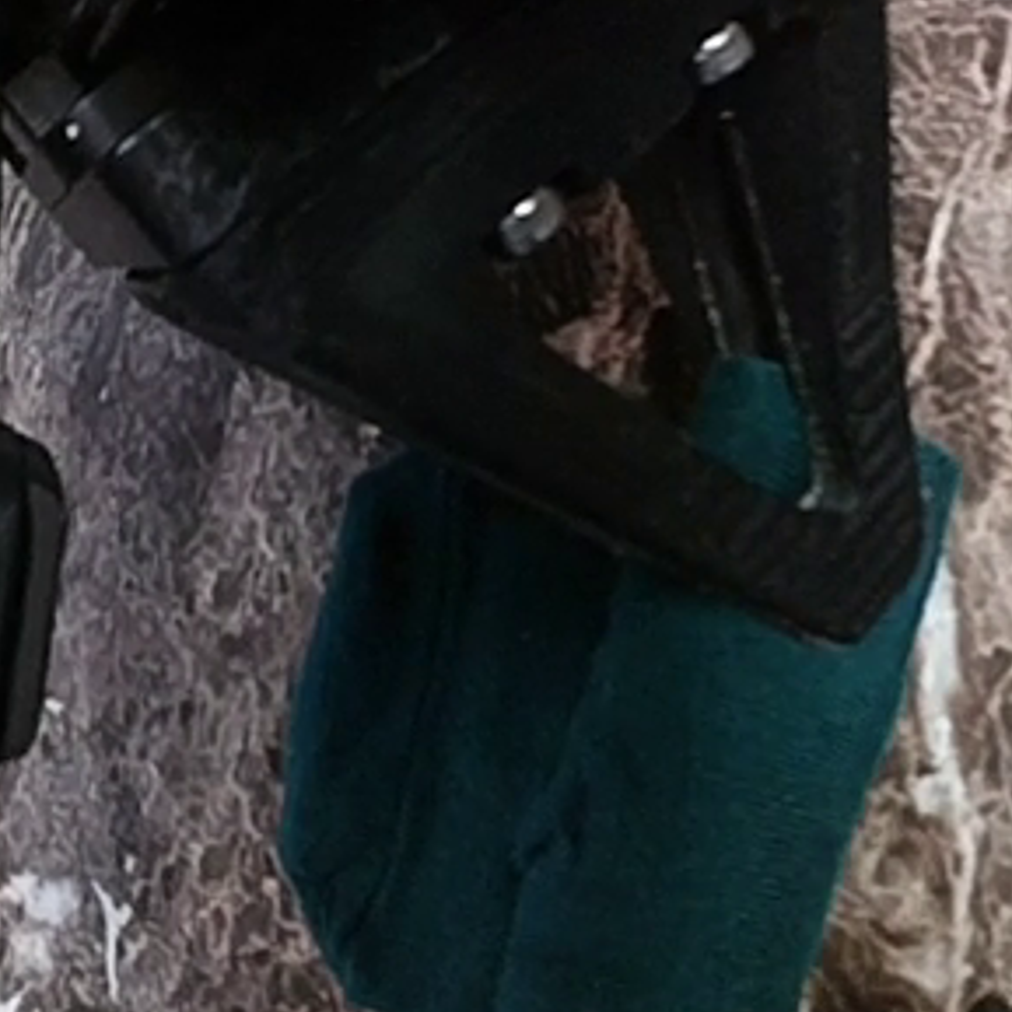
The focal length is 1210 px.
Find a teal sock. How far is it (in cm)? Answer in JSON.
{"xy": [702, 810], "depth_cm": 11.4}
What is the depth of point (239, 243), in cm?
7.0
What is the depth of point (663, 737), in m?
0.117
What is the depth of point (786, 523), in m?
0.113
